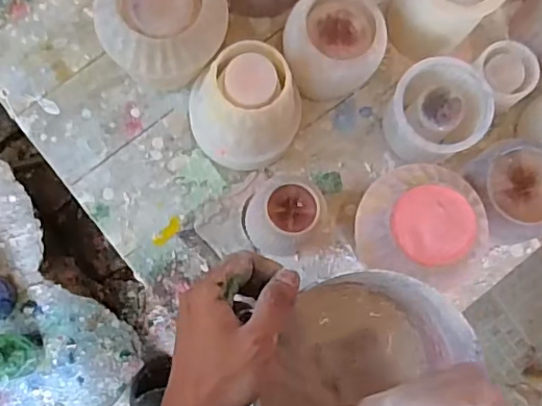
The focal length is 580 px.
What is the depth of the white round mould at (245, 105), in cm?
59.4
